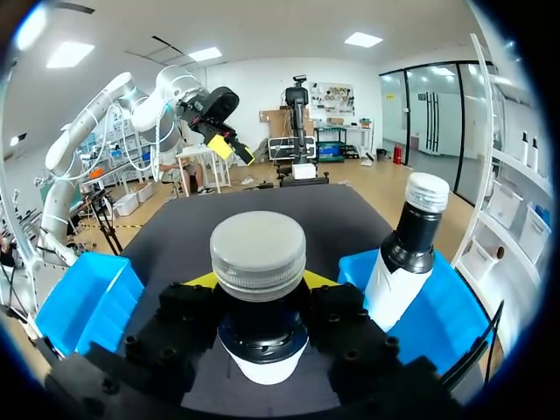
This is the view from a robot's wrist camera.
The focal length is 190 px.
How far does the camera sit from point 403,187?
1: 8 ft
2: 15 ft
1: 8 ft
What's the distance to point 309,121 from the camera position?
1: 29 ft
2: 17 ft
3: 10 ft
3: 10 ft
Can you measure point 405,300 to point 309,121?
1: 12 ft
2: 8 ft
1: 12 ft
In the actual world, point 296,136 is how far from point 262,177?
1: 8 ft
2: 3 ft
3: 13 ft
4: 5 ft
2: 3 ft
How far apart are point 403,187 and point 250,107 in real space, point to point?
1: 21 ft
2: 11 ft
2: 11 ft
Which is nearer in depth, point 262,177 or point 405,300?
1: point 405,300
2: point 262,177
1: point 405,300
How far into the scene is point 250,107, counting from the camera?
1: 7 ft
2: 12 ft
2: 12 ft
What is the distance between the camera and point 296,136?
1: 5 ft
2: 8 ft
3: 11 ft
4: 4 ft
2: 8 ft
